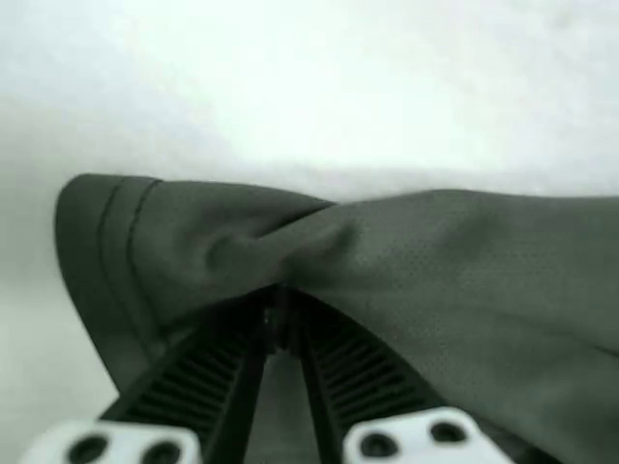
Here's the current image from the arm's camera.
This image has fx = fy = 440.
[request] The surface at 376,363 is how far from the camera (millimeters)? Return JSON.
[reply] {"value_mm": 91}
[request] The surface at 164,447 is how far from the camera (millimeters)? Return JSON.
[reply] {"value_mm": 68}
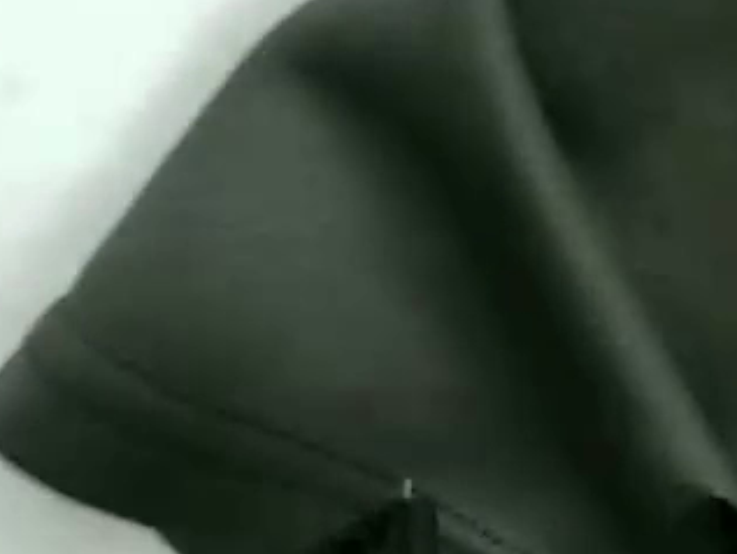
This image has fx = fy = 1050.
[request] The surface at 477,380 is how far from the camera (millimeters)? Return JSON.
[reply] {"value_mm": 142}
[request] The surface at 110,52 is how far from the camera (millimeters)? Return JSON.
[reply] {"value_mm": 151}
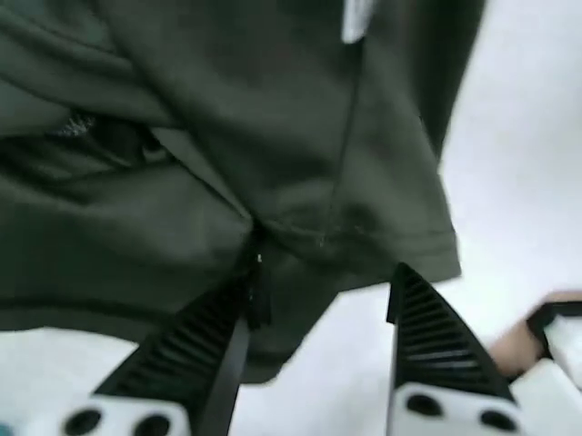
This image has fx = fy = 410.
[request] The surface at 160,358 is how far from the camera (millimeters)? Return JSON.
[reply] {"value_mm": 88}
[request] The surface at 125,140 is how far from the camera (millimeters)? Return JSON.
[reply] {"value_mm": 134}
